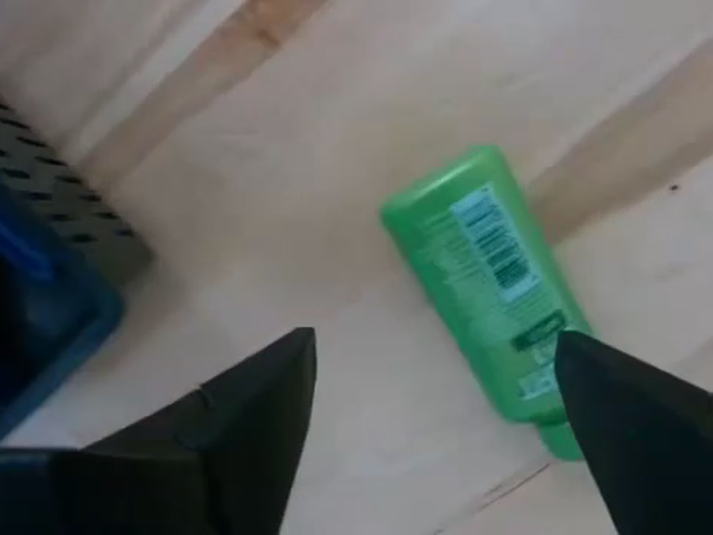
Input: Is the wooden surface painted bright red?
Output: No, it's pale, natural-looking wood.
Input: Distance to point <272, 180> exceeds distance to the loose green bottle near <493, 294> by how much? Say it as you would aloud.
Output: two centimetres
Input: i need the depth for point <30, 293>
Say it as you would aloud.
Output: fifteen centimetres
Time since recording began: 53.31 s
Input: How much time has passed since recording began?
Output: 53.31 seconds have passed since recording began.
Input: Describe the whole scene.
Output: A green bottle with a barcode on its back lies on a pale wooden surface, with its cap end near one of two dark gripper fingers at the bottom of the photo. At the left edge are parts of a dark blue container and a grey item with rows of dark slots.
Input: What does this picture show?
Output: It shows a green bottle lying on a light wooden surface, seen between the dark fingers of a gripper, with parts of containers at the left edge.
